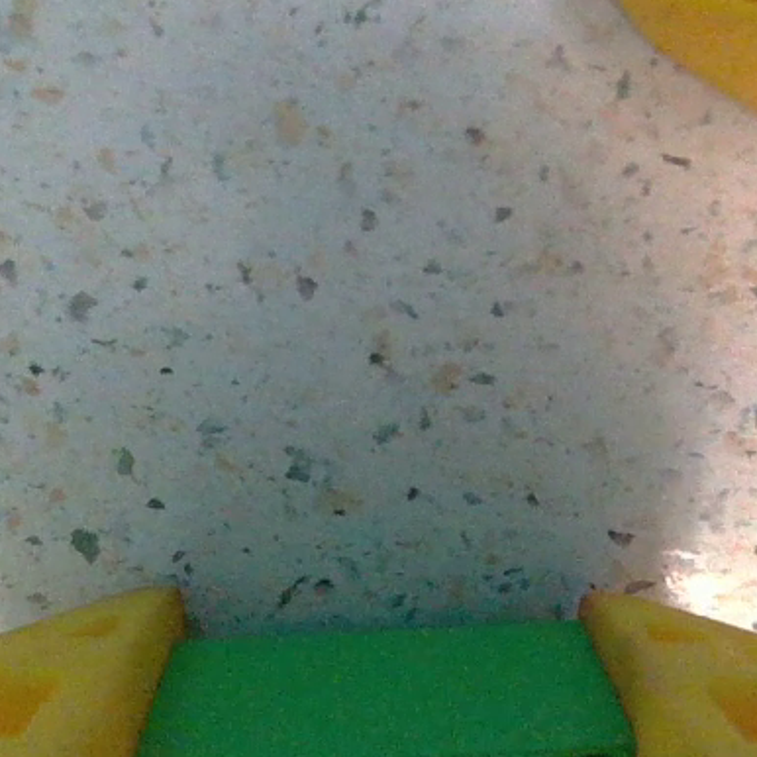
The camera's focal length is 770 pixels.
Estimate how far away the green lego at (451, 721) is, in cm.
7.6
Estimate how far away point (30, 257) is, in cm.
8.0
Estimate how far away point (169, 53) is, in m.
0.074
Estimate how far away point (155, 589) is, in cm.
8.8
